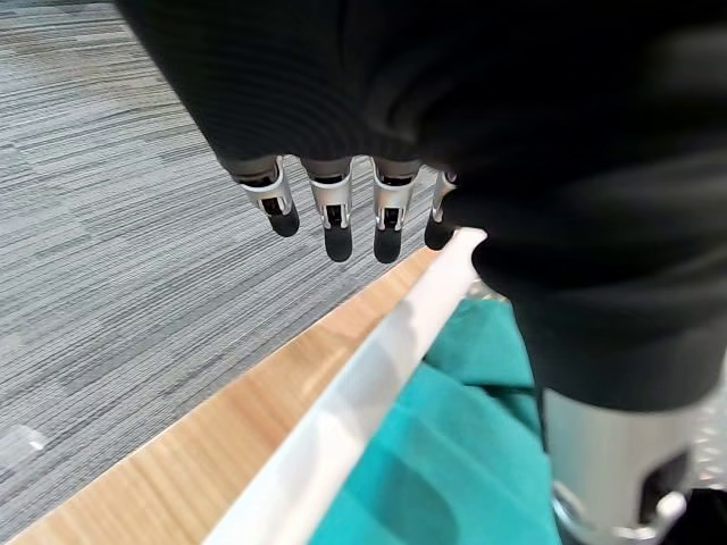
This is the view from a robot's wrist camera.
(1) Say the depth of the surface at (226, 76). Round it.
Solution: Along the camera's viewing axis, the surface at (226, 76) is 6 centimeters out.
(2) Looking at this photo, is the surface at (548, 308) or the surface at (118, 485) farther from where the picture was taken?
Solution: Between the surface at (548, 308) and the surface at (118, 485), the more distant from the lens is the surface at (118, 485).
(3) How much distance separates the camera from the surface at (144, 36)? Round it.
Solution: The surface at (144, 36) appears at a camera distance of 6 centimeters.
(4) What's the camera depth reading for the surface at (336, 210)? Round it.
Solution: Seen from the camera, the surface at (336, 210) lies at a depth of 16 centimeters.
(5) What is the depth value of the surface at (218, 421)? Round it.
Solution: Relative to the camera, the surface at (218, 421) sits at a depth of 17 centimeters.
